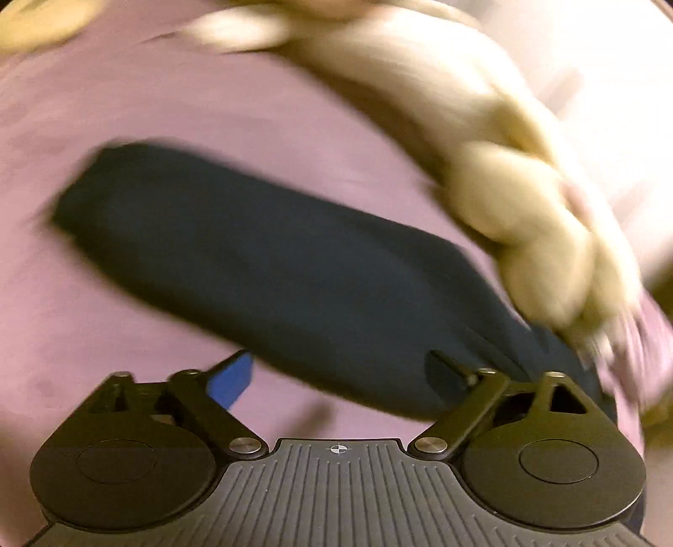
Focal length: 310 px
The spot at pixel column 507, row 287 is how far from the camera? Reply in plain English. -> Judging by eye, the spot at pixel column 507, row 287 is 0.479 metres from the camera.
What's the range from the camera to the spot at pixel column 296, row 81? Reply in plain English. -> Measured from the camera, the spot at pixel column 296, row 81 is 0.523 metres away.
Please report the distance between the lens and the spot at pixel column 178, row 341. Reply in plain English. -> The image puts the spot at pixel column 178, row 341 at a depth of 0.168 metres.
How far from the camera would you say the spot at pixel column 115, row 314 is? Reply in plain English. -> The spot at pixel column 115, row 314 sits 0.152 metres from the camera.
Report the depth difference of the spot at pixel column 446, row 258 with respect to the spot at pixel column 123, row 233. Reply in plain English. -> How much farther the spot at pixel column 446, row 258 is than the spot at pixel column 123, row 233 from the camera: 0.141 metres.
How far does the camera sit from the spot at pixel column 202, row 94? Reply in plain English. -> Along the camera's viewing axis, the spot at pixel column 202, row 94 is 0.329 metres out.
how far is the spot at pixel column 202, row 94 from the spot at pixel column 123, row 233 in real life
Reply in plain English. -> The actual distance between the spot at pixel column 123, row 233 and the spot at pixel column 202, row 94 is close to 0.273 metres.
